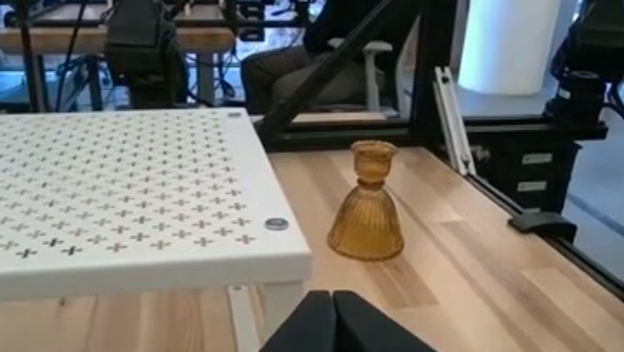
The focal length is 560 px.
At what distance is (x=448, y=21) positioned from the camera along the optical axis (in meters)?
0.767

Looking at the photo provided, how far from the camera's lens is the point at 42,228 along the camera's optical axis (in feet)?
0.738

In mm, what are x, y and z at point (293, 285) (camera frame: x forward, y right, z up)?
(217, -7, -43)

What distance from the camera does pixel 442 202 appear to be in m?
0.654

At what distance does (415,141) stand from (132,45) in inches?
16.87

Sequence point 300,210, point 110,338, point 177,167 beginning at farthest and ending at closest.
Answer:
1. point 300,210
2. point 110,338
3. point 177,167

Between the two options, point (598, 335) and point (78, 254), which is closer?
point (78, 254)

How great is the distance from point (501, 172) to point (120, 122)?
68.2cm

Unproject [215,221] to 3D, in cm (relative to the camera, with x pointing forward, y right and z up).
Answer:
(23.5, -4.1, -1.9)

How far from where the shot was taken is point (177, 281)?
205mm

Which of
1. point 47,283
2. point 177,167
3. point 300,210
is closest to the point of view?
point 47,283

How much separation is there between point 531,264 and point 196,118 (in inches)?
13.02

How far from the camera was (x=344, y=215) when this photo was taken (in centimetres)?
53.1

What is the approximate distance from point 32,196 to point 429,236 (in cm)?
40.0

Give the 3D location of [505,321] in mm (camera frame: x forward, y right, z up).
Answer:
(426, 147, -111)

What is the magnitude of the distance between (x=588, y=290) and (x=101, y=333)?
394 millimetres

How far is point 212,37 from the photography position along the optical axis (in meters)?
2.467

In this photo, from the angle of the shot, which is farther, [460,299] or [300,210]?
[300,210]

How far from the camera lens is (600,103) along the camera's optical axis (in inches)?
36.04

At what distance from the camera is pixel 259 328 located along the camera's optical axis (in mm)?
400

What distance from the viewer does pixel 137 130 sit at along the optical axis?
1.181ft

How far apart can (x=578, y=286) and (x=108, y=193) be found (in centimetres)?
40.1

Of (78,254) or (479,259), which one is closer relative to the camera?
(78,254)
